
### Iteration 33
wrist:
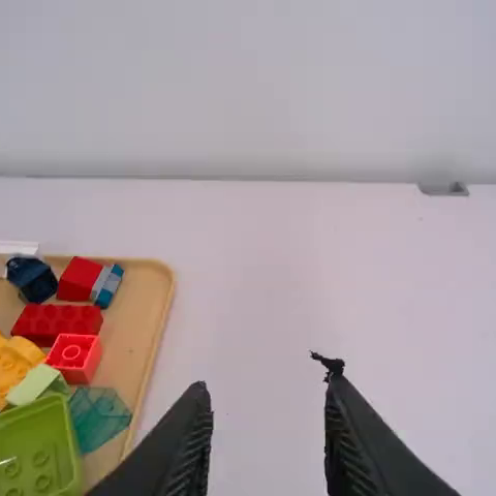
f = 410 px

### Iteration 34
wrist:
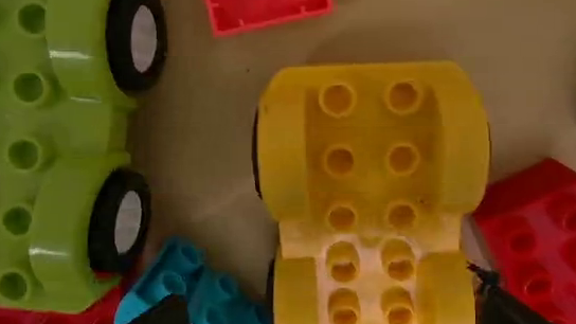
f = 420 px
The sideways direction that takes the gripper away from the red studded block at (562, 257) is left.
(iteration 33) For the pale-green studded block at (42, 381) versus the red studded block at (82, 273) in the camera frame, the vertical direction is down.
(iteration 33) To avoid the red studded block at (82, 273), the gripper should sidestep right.
